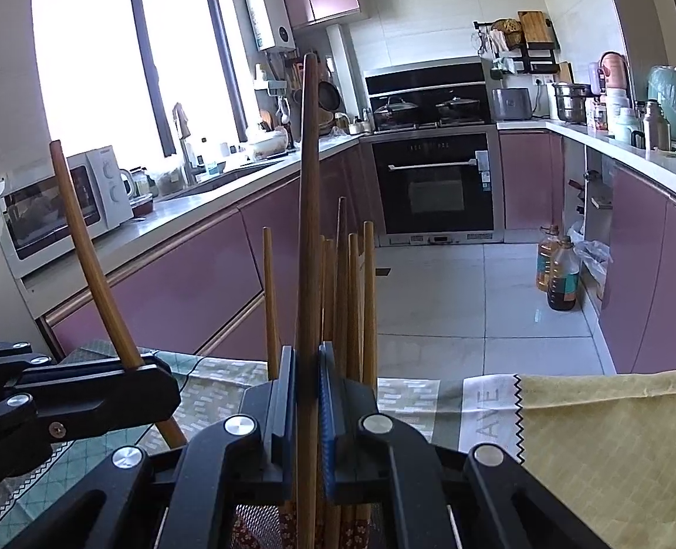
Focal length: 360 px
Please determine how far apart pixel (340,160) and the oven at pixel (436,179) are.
I'd say 65 centimetres.
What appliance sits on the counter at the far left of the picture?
A white microwave
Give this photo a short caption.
Robot gripper holding a chopstick in a kitchen
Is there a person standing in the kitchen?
No, nobody is visible.
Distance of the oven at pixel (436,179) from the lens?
Depth: 221 centimetres.
